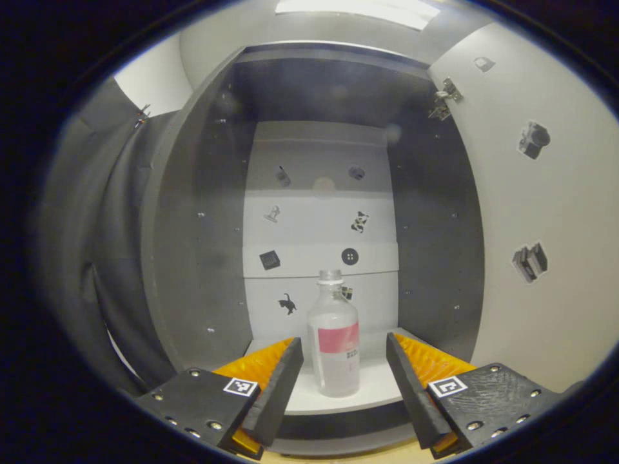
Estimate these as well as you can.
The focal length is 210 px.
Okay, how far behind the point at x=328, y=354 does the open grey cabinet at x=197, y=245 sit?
It's 1.6in deeper.
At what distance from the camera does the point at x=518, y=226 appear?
It's roughly 5.3in from the lens.
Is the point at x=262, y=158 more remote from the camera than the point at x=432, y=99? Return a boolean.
True
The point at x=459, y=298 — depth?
The point at x=459, y=298 sits about 9.3in away.
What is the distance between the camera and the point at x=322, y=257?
I'd estimate 18.1in.
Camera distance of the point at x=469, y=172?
Around 8.5in.
